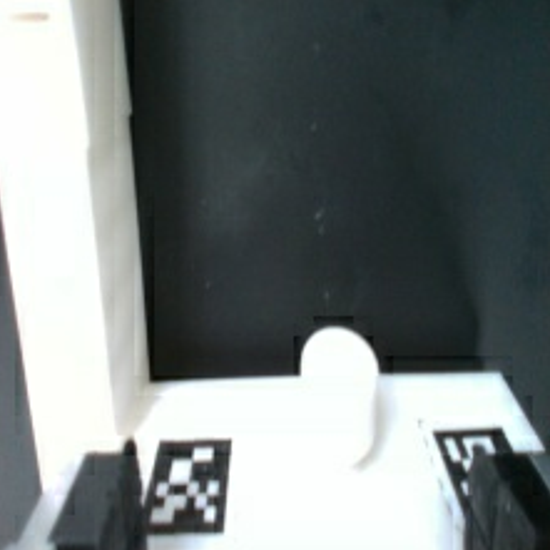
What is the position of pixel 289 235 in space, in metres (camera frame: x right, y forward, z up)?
(0.005, 0.123, 0.007)

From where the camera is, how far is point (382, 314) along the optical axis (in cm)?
12.9

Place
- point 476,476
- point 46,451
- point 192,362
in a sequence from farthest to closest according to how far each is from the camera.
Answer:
1. point 192,362
2. point 46,451
3. point 476,476

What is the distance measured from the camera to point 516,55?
11.3cm

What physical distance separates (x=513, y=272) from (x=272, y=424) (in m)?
0.083

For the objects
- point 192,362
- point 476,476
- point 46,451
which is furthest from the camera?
point 192,362

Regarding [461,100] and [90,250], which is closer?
[90,250]

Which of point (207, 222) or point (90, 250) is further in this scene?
point (207, 222)

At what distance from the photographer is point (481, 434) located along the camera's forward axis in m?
0.101

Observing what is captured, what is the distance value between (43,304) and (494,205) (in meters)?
0.127

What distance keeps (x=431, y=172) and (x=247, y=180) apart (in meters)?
0.056

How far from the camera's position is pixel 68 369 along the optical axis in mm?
100

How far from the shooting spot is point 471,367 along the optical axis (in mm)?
133

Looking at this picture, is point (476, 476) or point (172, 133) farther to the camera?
point (172, 133)

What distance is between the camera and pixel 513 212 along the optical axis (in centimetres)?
12.2

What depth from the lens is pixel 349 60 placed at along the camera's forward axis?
0.112m

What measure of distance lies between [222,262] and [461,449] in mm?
73

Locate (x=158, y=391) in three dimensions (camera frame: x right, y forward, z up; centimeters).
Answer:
(-3.8, 12.7, -2.1)

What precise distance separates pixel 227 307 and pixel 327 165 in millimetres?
41

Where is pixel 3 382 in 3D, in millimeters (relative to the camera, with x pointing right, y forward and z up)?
(-90, 131, -20)

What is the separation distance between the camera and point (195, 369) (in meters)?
0.132

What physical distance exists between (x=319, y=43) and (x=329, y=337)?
0.048 metres

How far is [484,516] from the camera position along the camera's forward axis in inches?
3.09
